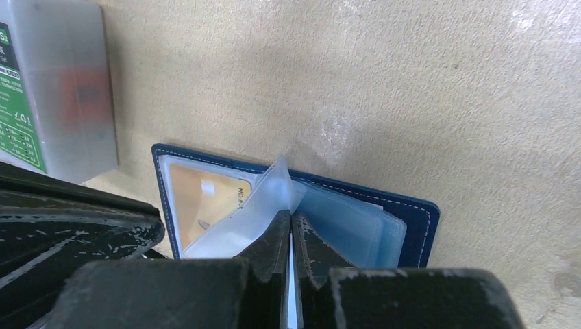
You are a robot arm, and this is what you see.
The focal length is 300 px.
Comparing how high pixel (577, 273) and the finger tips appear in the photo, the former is lower.
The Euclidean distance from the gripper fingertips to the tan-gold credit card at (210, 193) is 2 inches.
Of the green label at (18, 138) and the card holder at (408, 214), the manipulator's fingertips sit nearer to the card holder.
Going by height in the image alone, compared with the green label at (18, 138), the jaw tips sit lower.
